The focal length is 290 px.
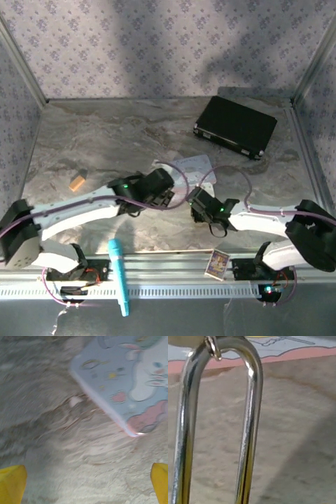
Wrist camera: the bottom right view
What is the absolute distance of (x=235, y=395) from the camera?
0.10 m

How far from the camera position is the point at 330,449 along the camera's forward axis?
3.86 inches

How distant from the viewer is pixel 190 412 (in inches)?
2.45

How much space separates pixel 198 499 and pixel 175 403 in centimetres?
3.6

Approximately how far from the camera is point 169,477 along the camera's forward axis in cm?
10.8

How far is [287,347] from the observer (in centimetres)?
9.3

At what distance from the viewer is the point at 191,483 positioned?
10.6cm

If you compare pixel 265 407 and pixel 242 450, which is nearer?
pixel 242 450

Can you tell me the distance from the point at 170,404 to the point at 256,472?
1.62 inches

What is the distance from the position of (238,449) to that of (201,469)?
0.052 feet

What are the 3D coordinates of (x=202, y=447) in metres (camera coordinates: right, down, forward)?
(-0.018, 0.010, 0.106)

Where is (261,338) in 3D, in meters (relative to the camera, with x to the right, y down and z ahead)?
(0.003, -0.024, 0.086)

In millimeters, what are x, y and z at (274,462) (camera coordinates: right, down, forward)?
(8, 15, 101)

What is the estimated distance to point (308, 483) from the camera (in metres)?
0.10

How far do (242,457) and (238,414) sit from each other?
26 millimetres

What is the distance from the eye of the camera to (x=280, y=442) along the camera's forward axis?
0.332ft

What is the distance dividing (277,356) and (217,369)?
23 millimetres

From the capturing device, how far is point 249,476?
82mm

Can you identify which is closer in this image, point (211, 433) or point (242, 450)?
point (242, 450)
